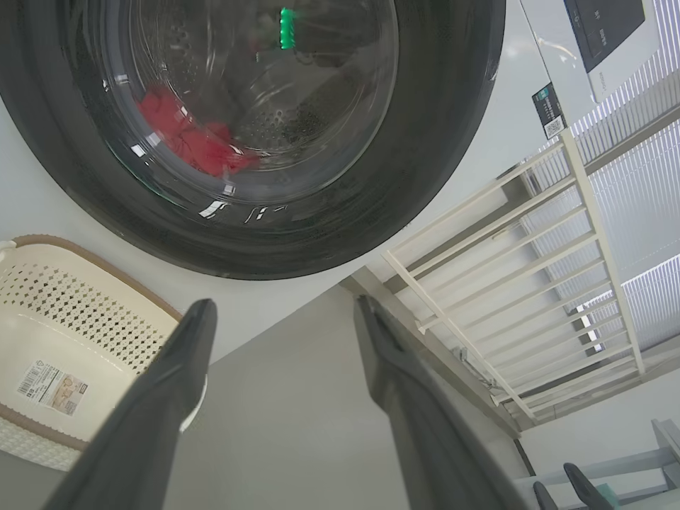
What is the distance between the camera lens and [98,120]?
349 mm

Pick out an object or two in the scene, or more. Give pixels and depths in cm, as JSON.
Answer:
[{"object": "white railing", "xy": [516, 247], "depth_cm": 180.4}]

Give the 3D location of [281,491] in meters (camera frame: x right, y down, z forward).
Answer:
(-0.117, 0.483, 0.664)

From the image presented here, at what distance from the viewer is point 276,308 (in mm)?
574

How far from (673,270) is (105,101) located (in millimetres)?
2791

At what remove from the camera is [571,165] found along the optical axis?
4.755ft

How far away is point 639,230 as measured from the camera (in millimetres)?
1886

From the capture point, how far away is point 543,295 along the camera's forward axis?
2.017 m

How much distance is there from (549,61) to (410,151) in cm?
18.1

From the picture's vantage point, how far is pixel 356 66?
1.292 ft

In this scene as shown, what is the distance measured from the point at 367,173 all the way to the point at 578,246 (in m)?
1.720

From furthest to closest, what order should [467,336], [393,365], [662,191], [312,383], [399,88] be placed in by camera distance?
[467,336] → [662,191] → [312,383] → [399,88] → [393,365]

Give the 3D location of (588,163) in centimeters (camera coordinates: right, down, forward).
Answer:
(106.7, -39.3, 161.1)

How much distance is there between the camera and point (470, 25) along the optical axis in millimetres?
336

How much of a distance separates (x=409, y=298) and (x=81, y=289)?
70.93 inches

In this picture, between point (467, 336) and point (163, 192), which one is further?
point (467, 336)

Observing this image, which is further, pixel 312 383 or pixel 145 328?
pixel 312 383

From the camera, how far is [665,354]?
96.75 inches
